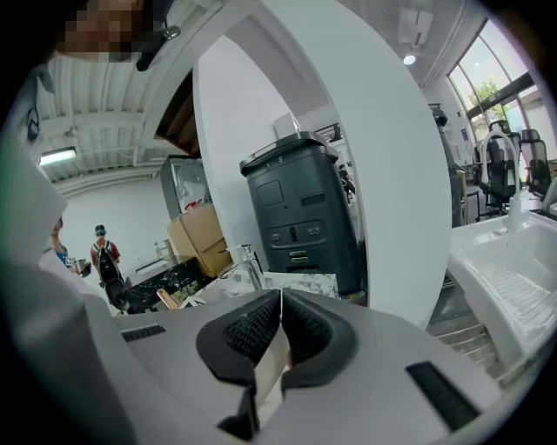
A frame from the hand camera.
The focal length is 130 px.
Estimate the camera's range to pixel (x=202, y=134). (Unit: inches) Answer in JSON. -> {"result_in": 30.6}
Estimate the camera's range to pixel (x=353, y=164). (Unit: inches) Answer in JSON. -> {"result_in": 10.0}
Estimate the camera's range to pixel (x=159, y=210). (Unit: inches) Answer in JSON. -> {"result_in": 88.3}
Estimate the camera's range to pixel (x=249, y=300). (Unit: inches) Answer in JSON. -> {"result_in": 3.3}
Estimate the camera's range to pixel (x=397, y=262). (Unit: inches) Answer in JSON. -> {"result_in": 9.6}
